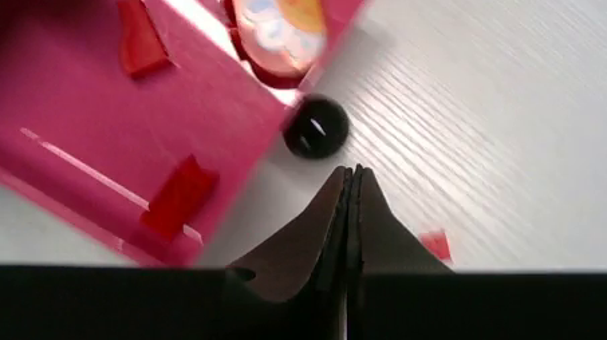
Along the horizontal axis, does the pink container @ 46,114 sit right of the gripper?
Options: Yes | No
No
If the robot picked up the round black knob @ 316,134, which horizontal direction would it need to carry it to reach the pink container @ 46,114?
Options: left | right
left
